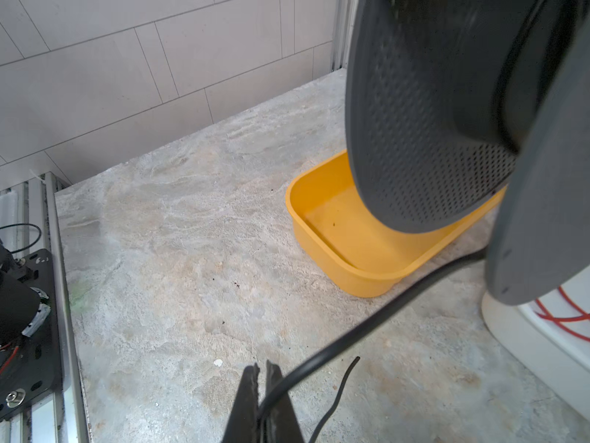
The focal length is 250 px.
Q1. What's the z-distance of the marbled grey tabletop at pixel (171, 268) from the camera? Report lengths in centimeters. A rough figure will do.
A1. Looks like 31 centimeters.

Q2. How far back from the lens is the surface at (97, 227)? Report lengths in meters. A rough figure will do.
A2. Its depth is about 0.35 meters.

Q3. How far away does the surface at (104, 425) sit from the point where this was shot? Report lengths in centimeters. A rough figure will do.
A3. Approximately 20 centimeters.

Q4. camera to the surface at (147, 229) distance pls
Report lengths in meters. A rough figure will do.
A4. Roughly 0.35 meters from the viewpoint.

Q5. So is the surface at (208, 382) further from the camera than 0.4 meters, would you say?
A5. no

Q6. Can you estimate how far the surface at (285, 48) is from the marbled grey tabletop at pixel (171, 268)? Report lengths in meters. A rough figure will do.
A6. 0.56 meters

